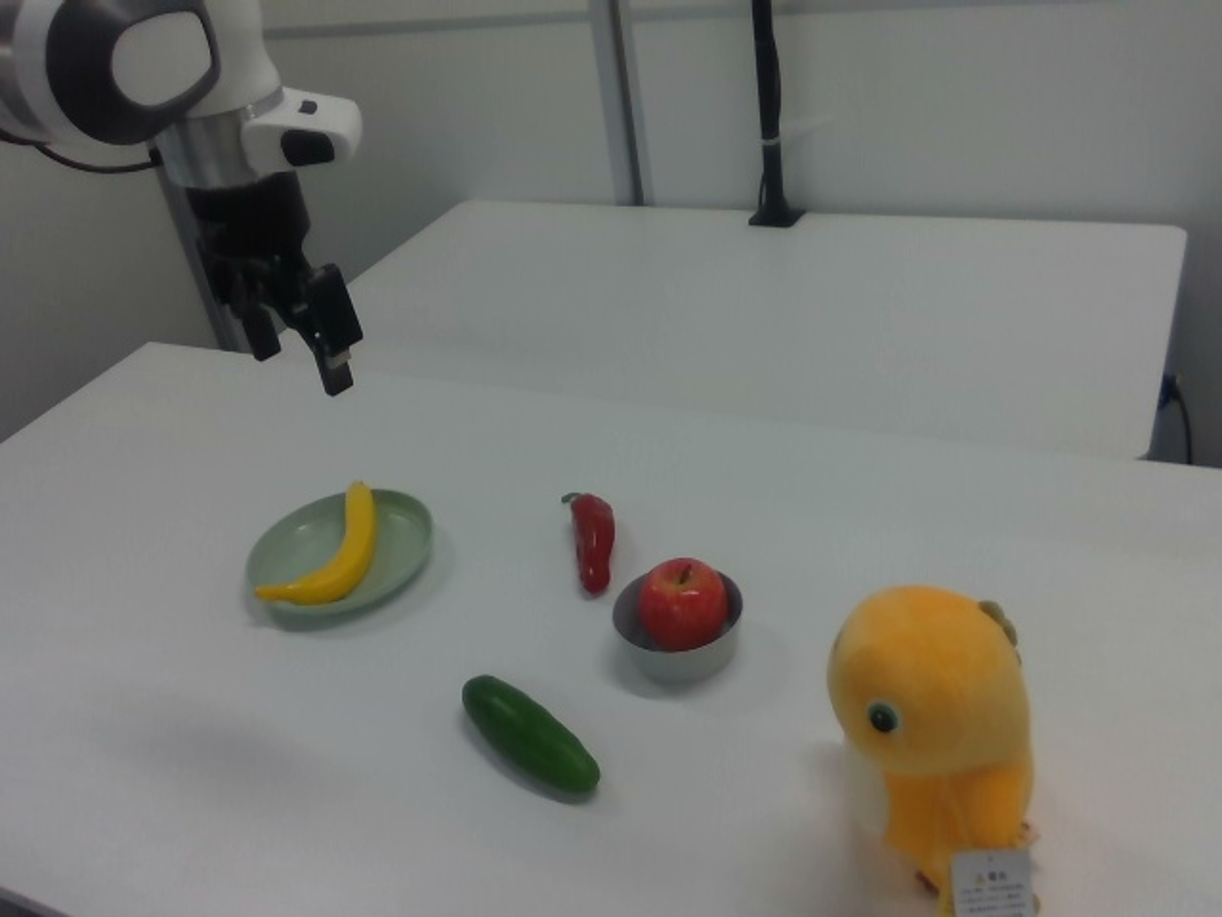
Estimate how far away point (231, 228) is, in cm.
78.0
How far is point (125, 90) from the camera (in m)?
0.642
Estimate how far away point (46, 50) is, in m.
0.619
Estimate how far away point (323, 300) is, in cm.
79.9
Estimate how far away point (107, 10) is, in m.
0.629
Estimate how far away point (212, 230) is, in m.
0.786
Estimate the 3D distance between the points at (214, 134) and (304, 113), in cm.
6.0
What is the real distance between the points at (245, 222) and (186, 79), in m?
0.123
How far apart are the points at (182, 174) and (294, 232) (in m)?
0.082
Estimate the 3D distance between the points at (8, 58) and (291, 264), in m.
0.222
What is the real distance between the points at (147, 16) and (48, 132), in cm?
8.9
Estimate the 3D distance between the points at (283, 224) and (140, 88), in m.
0.156
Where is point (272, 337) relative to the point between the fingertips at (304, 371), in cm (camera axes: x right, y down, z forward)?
-3.1, -2.9, 2.0
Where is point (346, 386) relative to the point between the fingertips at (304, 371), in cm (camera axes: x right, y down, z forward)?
3.9, 1.3, -2.7
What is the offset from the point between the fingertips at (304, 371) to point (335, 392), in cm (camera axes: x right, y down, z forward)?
3.2, 1.8, -3.4
